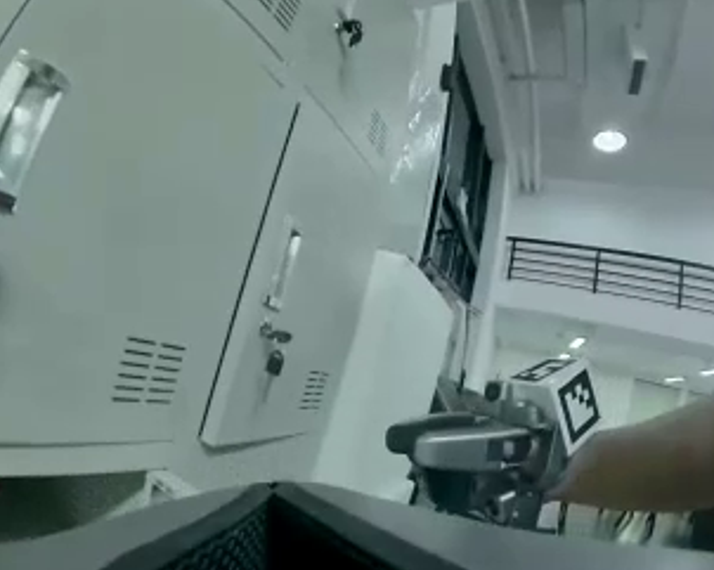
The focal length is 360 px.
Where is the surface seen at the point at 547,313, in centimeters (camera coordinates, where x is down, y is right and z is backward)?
(44.6, 334.4, -623.7)

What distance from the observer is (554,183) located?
652.3 cm

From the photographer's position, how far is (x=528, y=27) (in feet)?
12.913

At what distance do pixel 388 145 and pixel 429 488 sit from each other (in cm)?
58.2

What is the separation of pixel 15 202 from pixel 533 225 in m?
7.306

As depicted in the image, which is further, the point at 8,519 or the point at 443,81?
the point at 443,81

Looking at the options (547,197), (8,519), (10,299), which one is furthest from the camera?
(547,197)

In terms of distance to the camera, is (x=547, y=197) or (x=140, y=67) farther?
(x=547, y=197)

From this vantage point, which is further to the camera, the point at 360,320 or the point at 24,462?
the point at 360,320

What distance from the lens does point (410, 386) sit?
83.6 centimetres

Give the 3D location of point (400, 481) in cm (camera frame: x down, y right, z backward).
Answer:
(54.7, 14.4, -94.7)

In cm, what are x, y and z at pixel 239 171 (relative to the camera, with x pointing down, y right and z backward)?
(-12.2, -11.8, -35.7)

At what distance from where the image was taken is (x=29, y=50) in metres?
0.158

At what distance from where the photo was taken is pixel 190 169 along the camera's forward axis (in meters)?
0.299

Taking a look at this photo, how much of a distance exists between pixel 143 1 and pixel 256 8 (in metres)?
0.152

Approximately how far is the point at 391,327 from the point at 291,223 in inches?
12.48

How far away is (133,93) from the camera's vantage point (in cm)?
23.8

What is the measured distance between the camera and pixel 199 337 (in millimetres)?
333

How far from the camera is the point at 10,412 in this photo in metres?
0.169

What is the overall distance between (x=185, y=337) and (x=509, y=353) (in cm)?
771.7

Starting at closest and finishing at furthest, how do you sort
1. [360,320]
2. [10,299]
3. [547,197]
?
[10,299] → [360,320] → [547,197]

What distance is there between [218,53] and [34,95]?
192mm

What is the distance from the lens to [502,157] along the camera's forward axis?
19.524 feet
